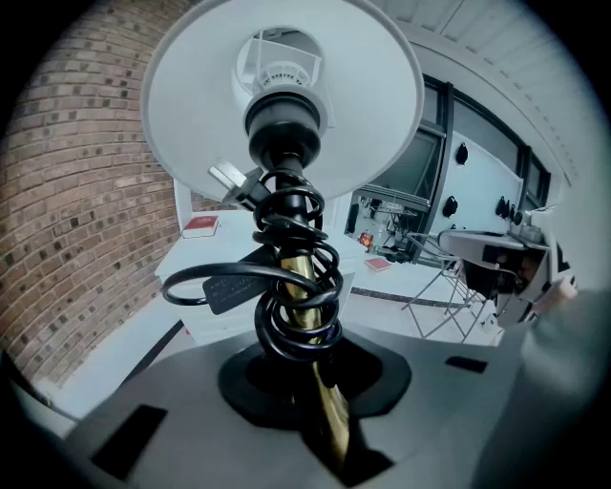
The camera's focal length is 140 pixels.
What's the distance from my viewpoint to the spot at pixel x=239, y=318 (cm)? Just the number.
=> 61.3
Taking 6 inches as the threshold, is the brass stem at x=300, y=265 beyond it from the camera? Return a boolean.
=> false
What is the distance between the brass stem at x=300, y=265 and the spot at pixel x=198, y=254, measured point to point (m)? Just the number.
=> 0.648
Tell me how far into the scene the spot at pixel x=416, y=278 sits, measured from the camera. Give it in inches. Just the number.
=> 52.8
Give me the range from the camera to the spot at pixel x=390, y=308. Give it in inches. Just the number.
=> 52.0
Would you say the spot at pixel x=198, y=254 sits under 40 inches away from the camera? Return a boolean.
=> true
